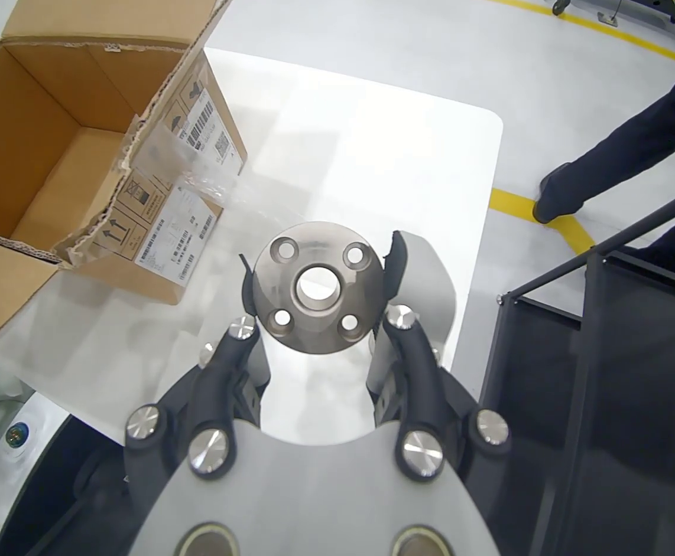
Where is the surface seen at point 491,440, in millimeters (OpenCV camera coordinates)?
(37, 39, 69)

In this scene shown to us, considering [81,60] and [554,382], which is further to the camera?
[554,382]

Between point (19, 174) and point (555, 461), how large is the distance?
4.285 feet

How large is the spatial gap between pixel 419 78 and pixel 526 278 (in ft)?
3.355

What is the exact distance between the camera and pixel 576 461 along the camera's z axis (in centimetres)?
45.6

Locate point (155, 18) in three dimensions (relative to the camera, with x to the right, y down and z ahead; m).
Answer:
(-0.182, -0.258, 0.239)

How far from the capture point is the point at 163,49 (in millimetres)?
242

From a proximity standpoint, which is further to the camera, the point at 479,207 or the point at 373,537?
the point at 479,207

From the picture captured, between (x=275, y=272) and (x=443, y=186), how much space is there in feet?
1.107

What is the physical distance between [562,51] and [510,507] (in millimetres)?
2075

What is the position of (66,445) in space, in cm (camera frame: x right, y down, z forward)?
(-53.9, 33.8, 52.1)

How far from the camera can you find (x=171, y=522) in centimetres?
4.9

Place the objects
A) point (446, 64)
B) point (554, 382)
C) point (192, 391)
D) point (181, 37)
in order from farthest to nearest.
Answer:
point (446, 64), point (554, 382), point (181, 37), point (192, 391)

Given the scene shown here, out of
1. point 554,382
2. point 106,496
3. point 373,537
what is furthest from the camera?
point 554,382

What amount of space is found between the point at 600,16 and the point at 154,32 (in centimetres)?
258.1

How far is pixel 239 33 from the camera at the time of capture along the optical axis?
1.331 metres

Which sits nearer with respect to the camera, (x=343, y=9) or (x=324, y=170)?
(x=324, y=170)

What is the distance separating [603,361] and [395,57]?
1488 mm

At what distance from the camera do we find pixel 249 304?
0.353 ft

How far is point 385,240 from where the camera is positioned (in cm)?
36.0

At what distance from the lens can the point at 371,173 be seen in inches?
15.18

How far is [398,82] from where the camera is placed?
124.6 cm

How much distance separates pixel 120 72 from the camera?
0.925 ft
